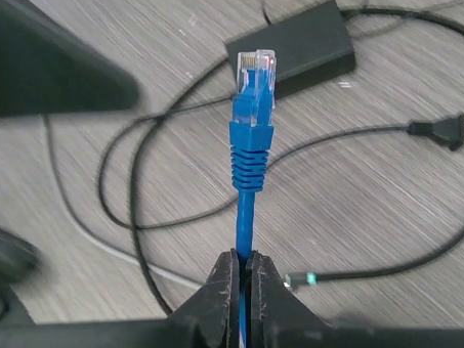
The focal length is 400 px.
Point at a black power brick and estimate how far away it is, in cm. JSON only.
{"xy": [310, 42], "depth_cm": 33.7}
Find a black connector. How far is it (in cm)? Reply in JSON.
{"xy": [447, 132], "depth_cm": 30.7}
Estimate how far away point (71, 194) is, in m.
0.419
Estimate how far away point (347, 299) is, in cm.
31.6
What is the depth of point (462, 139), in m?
0.303
